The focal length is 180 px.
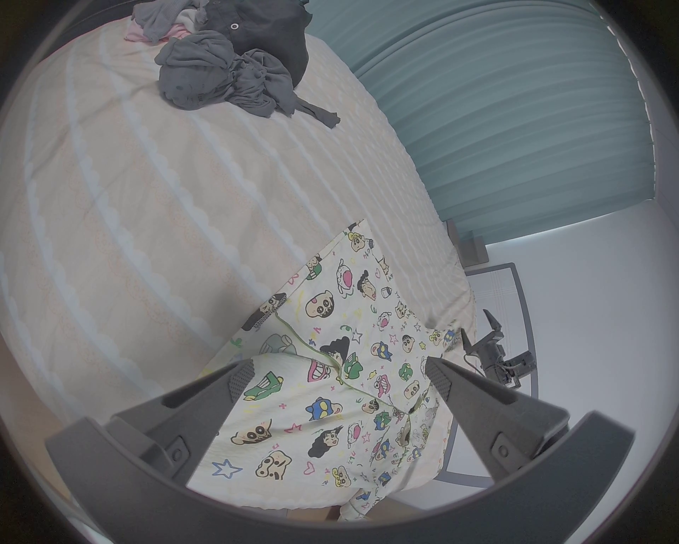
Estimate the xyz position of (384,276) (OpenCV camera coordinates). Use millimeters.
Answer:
(100, 11, 399)

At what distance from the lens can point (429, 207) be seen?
0.955m

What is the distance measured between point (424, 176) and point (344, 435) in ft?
5.194

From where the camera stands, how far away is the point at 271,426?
16.4cm

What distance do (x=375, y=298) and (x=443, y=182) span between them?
1.365m

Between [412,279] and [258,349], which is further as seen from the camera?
[412,279]

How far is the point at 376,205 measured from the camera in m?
0.464

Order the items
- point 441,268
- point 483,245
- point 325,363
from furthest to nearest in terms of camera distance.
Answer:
point 483,245, point 441,268, point 325,363

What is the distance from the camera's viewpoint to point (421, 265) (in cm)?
61.7

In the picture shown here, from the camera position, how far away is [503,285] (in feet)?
3.519

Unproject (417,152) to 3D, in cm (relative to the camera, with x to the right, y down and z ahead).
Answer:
(57.8, -88.1, 113.7)

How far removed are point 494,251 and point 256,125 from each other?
186.0 centimetres

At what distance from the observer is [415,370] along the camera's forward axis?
1.369 feet

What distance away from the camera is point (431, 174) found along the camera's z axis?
1.222 metres

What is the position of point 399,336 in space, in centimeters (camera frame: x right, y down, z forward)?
(14.1, 15.0, 40.1)

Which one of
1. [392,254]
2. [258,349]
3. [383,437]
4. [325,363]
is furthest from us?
[392,254]

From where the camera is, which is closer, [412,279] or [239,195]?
[239,195]

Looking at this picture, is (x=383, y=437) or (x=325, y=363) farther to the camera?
(x=383, y=437)

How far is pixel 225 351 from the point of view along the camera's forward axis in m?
0.159

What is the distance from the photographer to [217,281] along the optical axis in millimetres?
171

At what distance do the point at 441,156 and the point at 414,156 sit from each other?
19.7 cm

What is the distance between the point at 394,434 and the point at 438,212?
164.5 centimetres

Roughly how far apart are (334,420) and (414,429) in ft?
1.199
